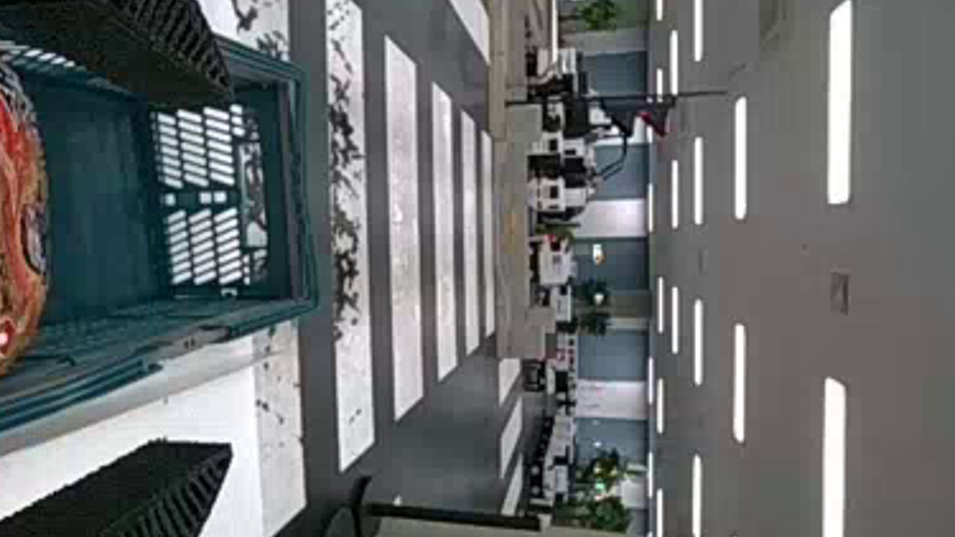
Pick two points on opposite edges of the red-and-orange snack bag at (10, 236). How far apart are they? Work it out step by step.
Actual size: about 13.2 cm
Edge pixels: (8, 69), (12, 359)
Apparent size = sqrt((12 - 8)^2 + (359 - 69)^2) = 290 px
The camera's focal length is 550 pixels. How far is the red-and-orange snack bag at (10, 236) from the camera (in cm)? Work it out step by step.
Distance = focal length * actual size / apparent size = 550 * 13.2 / 290 = 25.0 cm
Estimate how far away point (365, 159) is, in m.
2.857
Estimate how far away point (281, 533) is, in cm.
208.4
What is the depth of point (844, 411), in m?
3.509
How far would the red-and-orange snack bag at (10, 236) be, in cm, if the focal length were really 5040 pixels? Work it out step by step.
Distance = focal length * actual size / apparent size = 5040 * 13.2 / 290 = 229.4 cm
